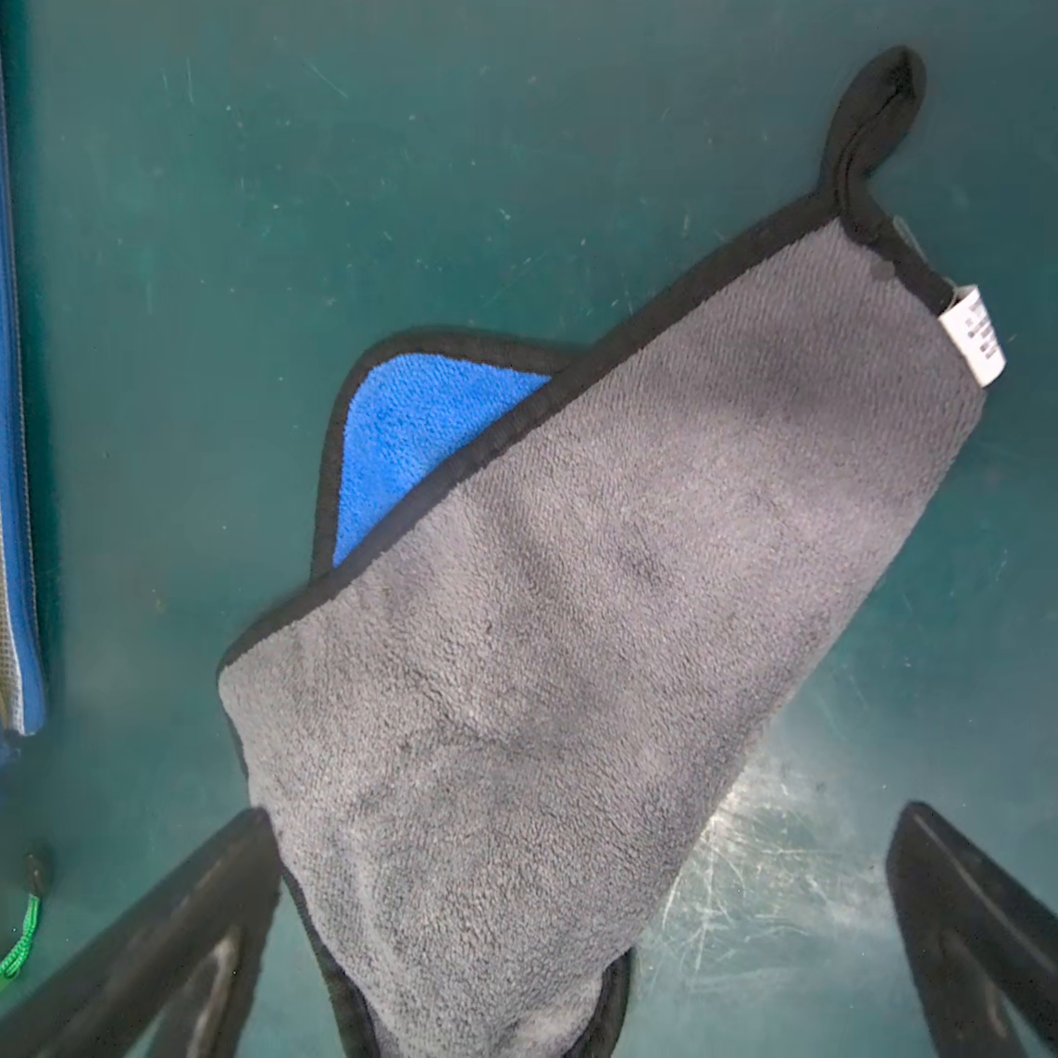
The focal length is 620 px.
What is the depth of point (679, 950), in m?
0.205
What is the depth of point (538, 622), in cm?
21.0
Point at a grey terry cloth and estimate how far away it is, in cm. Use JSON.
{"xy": [503, 704], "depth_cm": 21.4}
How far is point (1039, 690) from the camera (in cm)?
17.8
